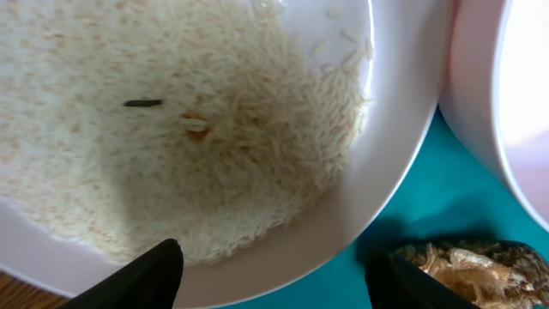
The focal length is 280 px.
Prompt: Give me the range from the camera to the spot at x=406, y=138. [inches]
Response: I'd say 3.6 in.

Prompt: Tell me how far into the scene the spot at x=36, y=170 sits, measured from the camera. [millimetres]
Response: That's 111 mm.

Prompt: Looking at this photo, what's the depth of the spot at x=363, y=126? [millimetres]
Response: Maybe 103 mm.

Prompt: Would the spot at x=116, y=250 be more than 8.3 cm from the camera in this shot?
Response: yes

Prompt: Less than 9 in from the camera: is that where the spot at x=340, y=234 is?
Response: yes

